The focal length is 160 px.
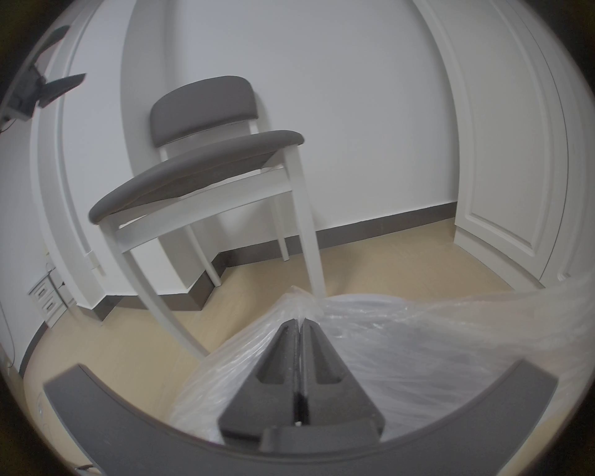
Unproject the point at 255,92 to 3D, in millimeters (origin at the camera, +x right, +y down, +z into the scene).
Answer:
(-159, -558, 468)

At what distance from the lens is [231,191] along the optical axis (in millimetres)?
222

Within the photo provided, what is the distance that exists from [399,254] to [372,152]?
426mm

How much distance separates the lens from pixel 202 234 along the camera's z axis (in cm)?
64.7

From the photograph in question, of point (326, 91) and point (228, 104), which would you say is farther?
point (326, 91)

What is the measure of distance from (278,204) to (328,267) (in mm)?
332

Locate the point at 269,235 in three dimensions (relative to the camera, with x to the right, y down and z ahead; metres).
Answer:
(-0.128, -0.018, 0.721)

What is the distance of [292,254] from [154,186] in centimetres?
63.2

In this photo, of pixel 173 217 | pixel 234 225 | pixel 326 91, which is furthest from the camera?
pixel 234 225

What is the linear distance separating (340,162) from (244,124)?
396mm

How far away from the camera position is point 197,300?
1.731 feet

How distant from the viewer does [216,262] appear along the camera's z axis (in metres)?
0.70

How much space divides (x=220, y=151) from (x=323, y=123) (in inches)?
20.34

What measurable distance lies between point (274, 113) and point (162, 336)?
0.93 m

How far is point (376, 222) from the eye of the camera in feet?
2.31

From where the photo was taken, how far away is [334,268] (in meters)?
0.60

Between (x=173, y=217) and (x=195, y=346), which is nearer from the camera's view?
(x=173, y=217)

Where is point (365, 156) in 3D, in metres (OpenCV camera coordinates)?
(0.279, -0.336, 0.582)

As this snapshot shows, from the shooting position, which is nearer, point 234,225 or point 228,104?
point 228,104

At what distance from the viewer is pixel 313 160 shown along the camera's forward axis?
592 mm

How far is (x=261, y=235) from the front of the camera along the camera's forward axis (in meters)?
0.72

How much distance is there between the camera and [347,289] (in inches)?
19.16

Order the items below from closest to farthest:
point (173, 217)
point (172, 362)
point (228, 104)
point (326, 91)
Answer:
point (173, 217) → point (172, 362) → point (228, 104) → point (326, 91)
